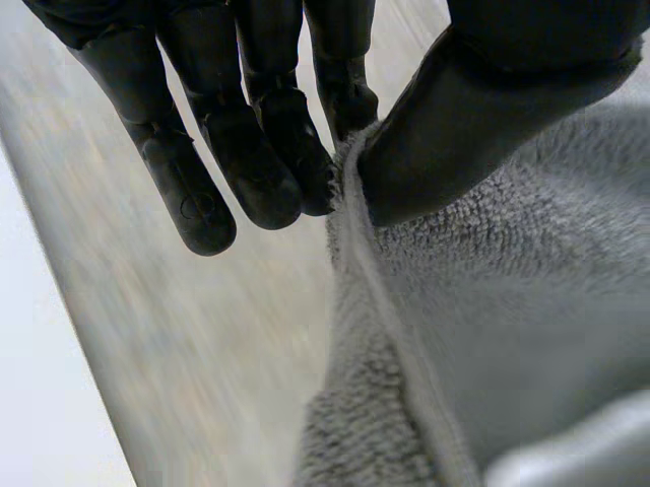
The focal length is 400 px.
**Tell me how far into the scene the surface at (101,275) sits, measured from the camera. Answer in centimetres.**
49.8 centimetres

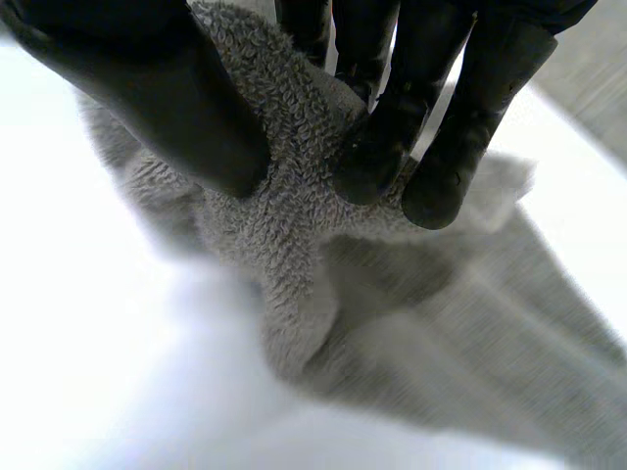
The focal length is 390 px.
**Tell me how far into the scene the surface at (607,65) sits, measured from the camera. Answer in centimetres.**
51.2 centimetres

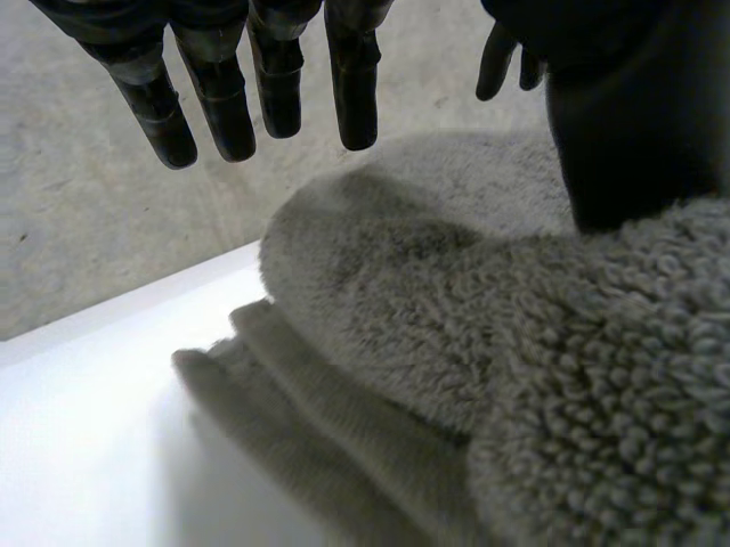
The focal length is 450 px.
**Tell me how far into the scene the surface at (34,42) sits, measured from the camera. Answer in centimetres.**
47.7 centimetres

